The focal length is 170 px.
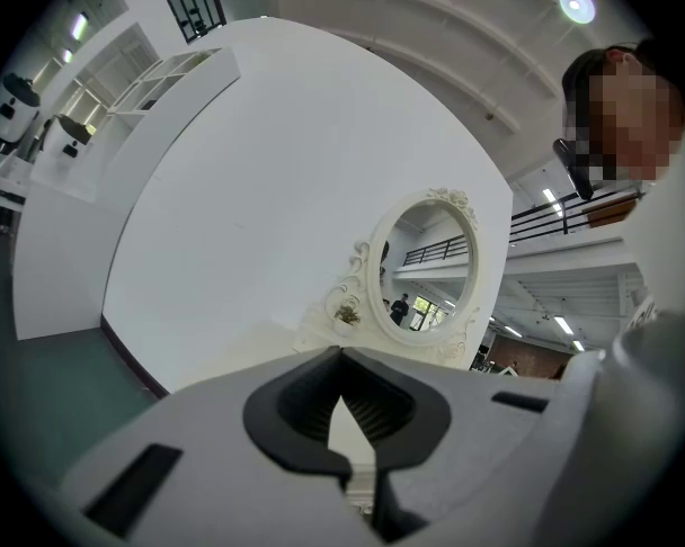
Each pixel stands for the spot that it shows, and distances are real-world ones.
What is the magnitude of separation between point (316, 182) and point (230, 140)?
0.525 metres

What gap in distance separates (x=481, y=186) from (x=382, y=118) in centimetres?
68.2

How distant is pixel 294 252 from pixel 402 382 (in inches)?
23.77

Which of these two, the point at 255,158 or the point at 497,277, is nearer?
the point at 255,158

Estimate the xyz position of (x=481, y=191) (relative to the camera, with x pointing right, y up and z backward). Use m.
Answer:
(0.797, 0.463, -0.754)

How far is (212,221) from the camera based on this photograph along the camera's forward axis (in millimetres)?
585

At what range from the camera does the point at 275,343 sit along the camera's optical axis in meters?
0.593

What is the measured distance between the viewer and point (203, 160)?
58.8 centimetres

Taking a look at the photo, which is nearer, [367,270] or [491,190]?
[367,270]

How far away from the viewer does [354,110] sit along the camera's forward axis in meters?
0.691

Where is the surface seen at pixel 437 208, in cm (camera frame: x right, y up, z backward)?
(45.3, 30.6, -71.6)

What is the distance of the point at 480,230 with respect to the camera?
678 millimetres

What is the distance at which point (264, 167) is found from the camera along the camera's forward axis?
620 millimetres

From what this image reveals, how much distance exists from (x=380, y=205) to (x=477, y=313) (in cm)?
65.6

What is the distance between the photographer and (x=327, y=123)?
0.667 m

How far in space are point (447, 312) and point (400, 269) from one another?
0.308 meters

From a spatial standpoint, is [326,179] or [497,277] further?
[497,277]

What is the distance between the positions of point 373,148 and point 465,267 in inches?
28.45

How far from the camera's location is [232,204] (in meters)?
0.599

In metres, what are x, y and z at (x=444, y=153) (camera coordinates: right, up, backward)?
(0.565, 0.660, -0.736)

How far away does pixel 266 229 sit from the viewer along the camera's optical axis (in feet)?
2.004
